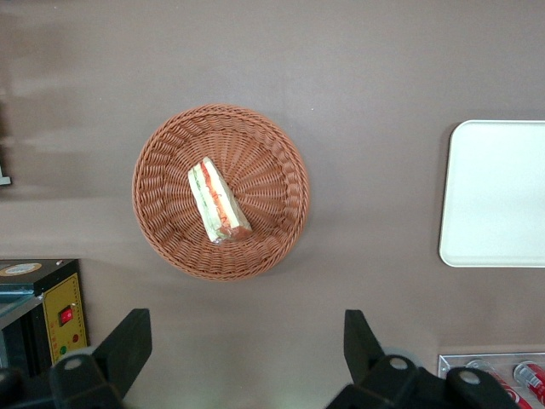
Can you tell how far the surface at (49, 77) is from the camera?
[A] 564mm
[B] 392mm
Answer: [A]
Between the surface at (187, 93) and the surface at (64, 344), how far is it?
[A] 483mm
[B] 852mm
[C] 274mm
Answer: [A]
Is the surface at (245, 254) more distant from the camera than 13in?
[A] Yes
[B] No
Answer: [A]
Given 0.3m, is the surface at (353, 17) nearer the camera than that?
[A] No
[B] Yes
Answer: [A]
